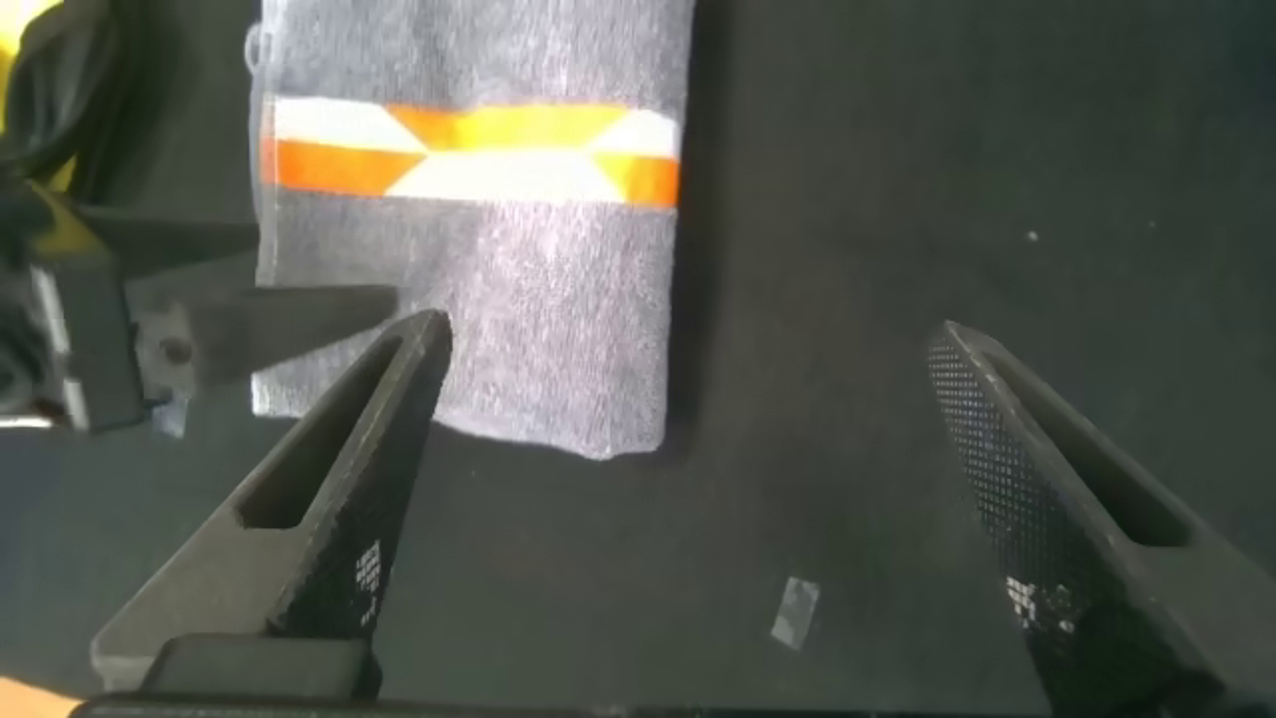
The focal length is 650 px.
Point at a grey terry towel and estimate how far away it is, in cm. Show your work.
Position in the image: (467, 120)
Edge pixels: (260, 203), (672, 231)
Span in the image = √((672 - 260)² + (231 - 203)²) = 413 px
True span ≈ 15.0 cm
Distance = focal length × true span / span in the image = 650 × 15.0 / 413 = 23.6 cm
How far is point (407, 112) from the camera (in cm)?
23.4
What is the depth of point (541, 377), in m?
0.236
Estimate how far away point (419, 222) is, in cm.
24.0
